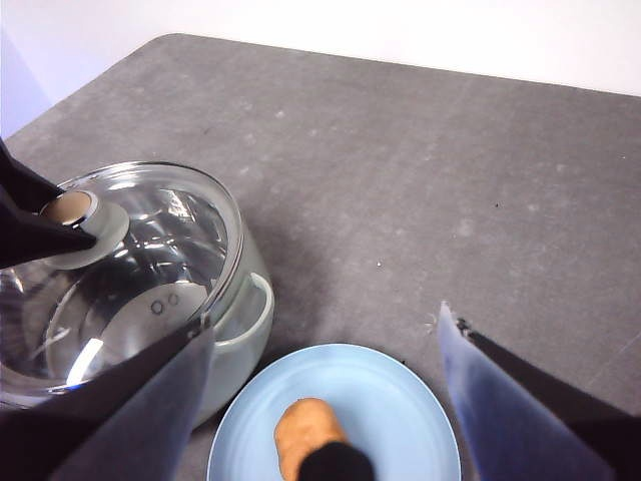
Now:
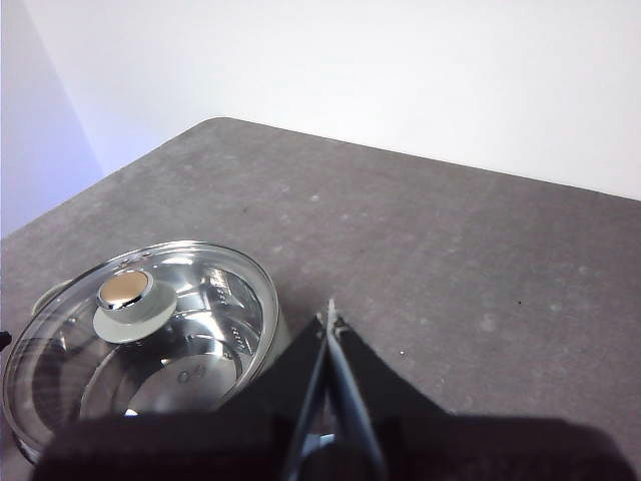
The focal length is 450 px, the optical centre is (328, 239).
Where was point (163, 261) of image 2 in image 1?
[113, 185]
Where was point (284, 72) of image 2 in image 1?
out of view
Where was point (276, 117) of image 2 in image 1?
[232, 29]
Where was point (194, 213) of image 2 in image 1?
[151, 139]
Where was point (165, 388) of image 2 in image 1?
[135, 318]
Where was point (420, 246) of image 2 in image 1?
[393, 156]
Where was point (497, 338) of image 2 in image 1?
[474, 242]
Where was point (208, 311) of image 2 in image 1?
[171, 238]
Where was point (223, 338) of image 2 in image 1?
[191, 264]
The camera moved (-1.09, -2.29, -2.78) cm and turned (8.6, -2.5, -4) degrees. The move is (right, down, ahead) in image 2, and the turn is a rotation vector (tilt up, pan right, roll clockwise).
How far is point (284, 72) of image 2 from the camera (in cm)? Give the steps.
In image 1: out of view, so can't triangulate
Depth ≈ 92.5 cm
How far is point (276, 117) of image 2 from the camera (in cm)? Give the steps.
In image 1: (232, 29)
Lens distortion: small
Corrected for the turn = (232, 29) rotated by (-8.6, 2.5, 4) degrees = (269, 103)
Parallax in y = 103 − 117 = -14 px
Pixels from centre = 103 − 239 = -136 px
Depth = (focal length × move down − pixels from centre × move ahead) ÷ parallax = (450 × (-2.29) − (-136) × (-2.78)) ÷ (-14) = (-1030.5 − 378.08) ÷ (-14) = -1408.58 ÷ (-14) = 100.6 cm
